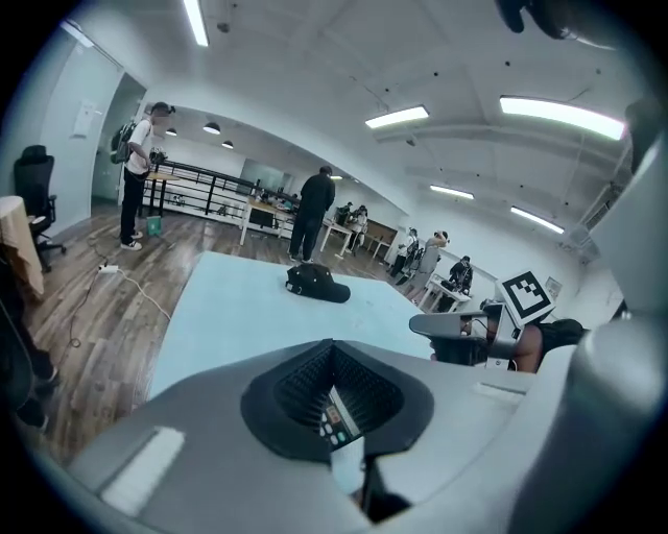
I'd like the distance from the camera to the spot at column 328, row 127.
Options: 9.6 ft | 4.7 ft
9.6 ft
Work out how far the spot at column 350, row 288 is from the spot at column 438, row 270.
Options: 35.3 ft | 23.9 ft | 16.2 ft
16.2 ft
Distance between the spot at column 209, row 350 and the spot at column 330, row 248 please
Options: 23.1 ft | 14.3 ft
14.3 ft
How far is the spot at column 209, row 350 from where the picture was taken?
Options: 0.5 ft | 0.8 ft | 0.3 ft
0.8 ft
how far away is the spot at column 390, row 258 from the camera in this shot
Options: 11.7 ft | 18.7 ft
18.7 ft
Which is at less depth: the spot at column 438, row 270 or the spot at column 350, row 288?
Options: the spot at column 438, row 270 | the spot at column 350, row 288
the spot at column 350, row 288
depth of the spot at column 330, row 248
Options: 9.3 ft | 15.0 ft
15.0 ft
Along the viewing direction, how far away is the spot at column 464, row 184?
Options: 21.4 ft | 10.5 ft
10.5 ft
